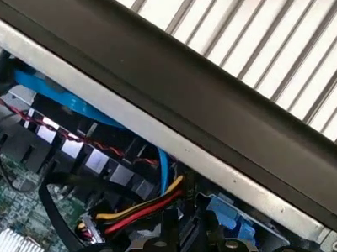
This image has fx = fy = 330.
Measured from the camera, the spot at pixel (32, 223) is 0.323 m away.
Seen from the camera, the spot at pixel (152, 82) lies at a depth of 0.156 m.
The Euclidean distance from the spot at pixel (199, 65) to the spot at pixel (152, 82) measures 0.025 m.
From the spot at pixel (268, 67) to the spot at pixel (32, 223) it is 0.279 m.
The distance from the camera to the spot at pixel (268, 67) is 0.328 m.
